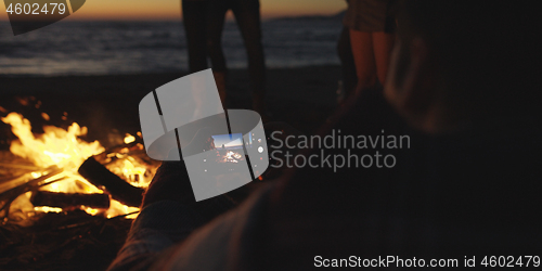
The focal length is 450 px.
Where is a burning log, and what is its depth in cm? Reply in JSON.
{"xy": [69, 199], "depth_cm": 220.5}
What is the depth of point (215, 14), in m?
3.159
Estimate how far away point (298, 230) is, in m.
0.937
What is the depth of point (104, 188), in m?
2.222
